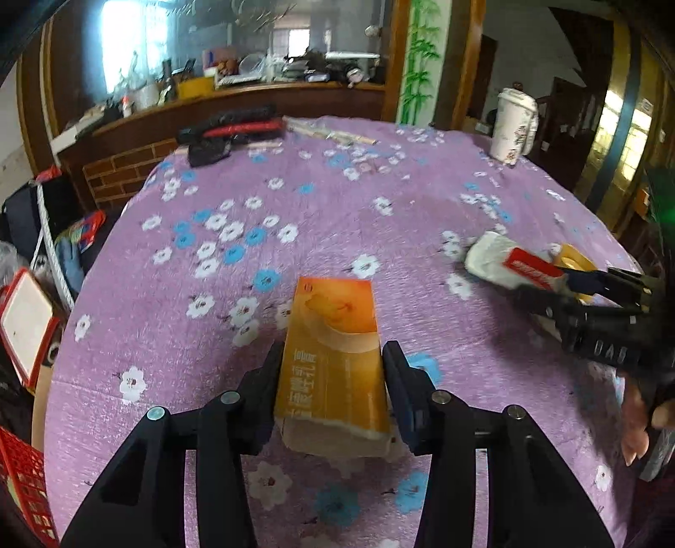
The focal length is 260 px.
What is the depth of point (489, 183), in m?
0.36
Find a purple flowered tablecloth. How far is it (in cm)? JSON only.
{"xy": [337, 202], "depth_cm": 26.7}
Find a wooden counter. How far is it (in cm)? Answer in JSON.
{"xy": [253, 92], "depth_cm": 52.2}
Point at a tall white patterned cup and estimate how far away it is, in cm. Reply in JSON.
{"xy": [512, 126], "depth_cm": 39.3}
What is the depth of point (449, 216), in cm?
27.2
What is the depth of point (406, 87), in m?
0.71
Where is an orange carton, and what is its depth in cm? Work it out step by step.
Position in the image: (333, 358)
Opposite edges: (280, 366), (383, 369)
Size in pixels = √((383 - 280)² + (369 - 366)²) = 103 px
True size ≈ 4.4 cm
Depth = focal length · true size / size in pixels = 260 · 4.4 / 103 = 11.1 cm
